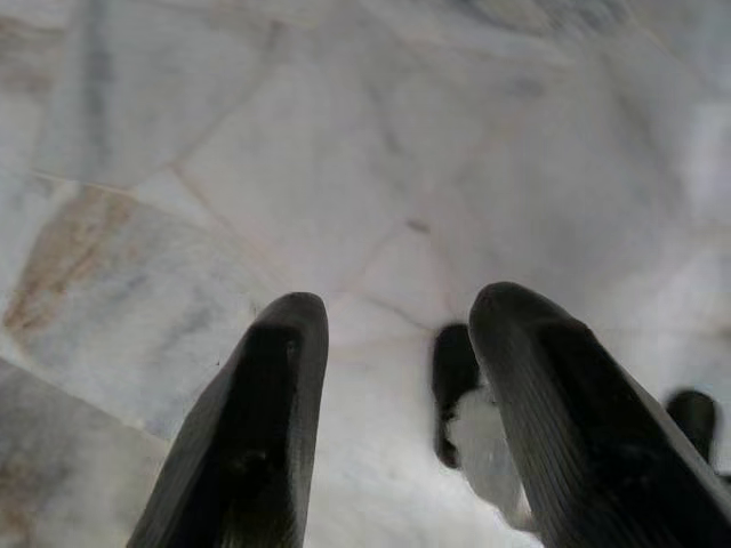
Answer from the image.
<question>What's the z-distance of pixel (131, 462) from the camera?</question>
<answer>0.724 meters.</answer>
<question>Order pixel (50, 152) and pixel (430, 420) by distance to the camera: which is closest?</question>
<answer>Pixel (430, 420).</answer>
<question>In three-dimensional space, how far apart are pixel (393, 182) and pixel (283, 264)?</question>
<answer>0.208 meters.</answer>
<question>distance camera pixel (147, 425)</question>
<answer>0.722 meters.</answer>
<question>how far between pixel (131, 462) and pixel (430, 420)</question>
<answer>0.471 meters.</answer>
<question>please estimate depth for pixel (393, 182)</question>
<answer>0.696 meters.</answer>
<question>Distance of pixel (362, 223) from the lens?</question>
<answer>0.697 meters.</answer>
